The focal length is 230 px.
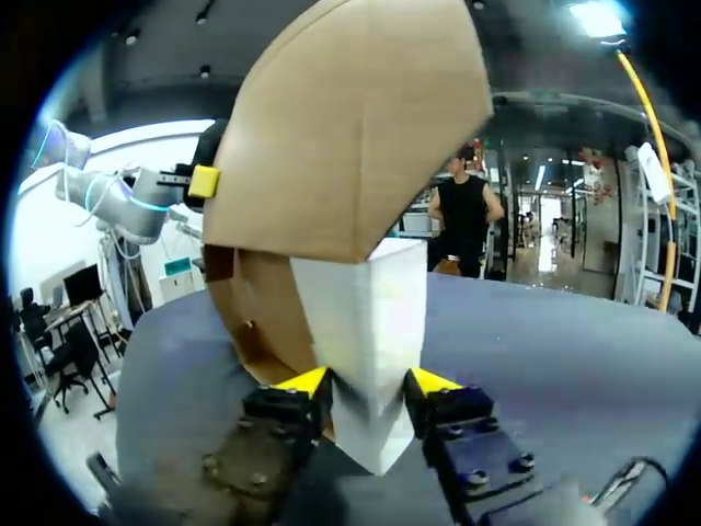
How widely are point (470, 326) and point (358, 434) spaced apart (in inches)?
9.56

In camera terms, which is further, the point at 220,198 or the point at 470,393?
the point at 220,198

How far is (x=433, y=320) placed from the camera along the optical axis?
330 millimetres

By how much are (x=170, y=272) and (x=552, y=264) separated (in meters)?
5.75

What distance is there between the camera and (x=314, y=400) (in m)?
0.08

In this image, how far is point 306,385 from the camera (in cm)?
8.9

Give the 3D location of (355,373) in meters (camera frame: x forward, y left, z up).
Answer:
(0.089, 0.005, -0.038)

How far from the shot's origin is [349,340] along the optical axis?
85mm

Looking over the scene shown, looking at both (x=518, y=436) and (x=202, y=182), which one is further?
(x=202, y=182)

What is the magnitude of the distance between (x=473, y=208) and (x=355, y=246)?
1.73 meters

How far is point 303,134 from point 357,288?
7.2cm

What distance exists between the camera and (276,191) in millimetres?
95

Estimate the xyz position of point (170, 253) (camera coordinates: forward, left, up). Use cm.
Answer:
(193.2, 228.1, 32.1)

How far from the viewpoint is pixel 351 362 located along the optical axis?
89mm

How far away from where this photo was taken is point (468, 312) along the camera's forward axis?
342 mm

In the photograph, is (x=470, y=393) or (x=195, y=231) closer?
(x=470, y=393)

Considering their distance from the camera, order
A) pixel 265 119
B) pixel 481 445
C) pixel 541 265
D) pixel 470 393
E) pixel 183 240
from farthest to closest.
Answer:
pixel 541 265 → pixel 183 240 → pixel 265 119 → pixel 470 393 → pixel 481 445

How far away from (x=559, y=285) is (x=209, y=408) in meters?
3.63

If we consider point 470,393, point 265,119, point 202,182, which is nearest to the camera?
point 470,393

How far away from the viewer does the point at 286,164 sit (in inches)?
3.55

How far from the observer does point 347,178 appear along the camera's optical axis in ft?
0.24

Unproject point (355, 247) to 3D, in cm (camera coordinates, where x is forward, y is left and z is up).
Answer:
(6.7, 0.3, 1.0)

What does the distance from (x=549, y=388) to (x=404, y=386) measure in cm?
16.8
